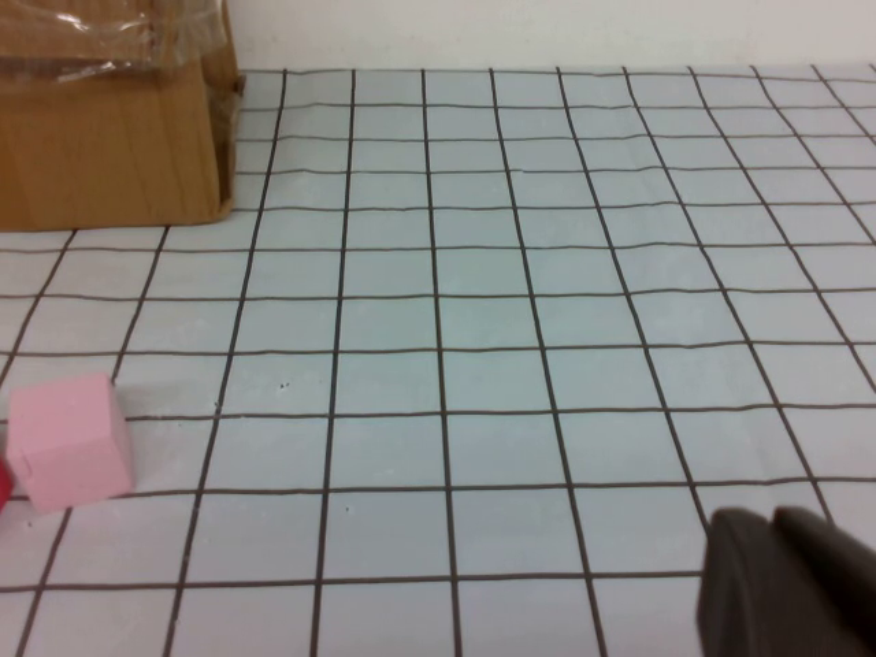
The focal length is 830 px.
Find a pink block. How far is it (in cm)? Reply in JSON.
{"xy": [69, 448], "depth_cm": 30.3}
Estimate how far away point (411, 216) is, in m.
0.471
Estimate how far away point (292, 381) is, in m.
0.374
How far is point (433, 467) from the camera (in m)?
0.339
